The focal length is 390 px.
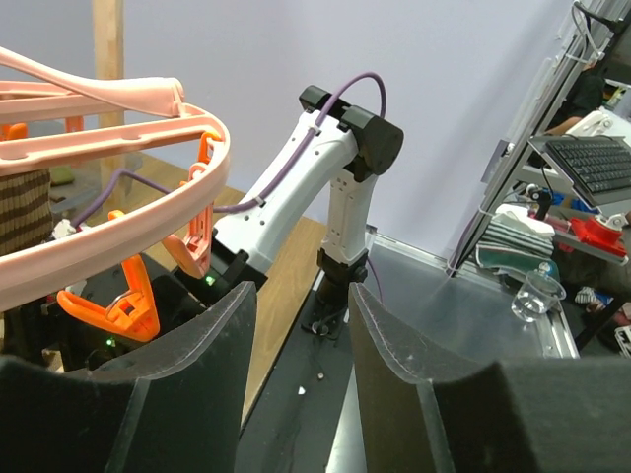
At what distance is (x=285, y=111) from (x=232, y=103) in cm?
13.5

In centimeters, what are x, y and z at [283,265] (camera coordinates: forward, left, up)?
(82.3, 7.4, -5.2)

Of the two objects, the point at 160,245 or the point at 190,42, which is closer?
the point at 160,245

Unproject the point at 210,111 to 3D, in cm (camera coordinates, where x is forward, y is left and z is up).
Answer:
(96.1, 26.9, 32.3)

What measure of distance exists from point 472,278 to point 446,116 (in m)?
0.401

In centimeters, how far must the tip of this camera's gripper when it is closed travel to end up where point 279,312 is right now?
58.0

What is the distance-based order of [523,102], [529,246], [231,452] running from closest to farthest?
[231,452] → [523,102] → [529,246]

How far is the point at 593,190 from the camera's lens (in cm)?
66.9

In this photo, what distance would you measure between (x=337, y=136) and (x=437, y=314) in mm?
546

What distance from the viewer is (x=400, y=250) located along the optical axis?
98.8cm

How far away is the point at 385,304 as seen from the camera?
0.809 metres

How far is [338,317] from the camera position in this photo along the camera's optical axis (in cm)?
72.9

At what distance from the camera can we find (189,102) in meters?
0.962

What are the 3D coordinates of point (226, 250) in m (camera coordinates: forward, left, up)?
(0.398, 0.095, -0.010)

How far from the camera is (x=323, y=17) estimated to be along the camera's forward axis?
81.4 centimetres

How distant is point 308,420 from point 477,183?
66.6 centimetres

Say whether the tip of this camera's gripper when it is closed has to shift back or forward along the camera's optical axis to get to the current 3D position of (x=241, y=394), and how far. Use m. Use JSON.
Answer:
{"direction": "back", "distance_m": 0.036}

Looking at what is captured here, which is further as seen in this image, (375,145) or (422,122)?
(422,122)

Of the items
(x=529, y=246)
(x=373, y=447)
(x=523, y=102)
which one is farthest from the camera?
(x=529, y=246)

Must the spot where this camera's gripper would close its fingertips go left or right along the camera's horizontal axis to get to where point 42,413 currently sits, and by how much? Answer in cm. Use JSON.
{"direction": "left", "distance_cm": 2.1}

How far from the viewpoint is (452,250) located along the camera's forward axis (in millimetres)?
1001

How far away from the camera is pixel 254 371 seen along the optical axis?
23.70 inches

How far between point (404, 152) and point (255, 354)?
57.8 centimetres

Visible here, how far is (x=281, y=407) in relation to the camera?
566 millimetres

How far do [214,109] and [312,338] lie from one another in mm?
619

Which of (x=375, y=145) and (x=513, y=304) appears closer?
(x=375, y=145)

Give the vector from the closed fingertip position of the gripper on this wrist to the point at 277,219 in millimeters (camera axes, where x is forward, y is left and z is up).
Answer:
(257, 36, 42)
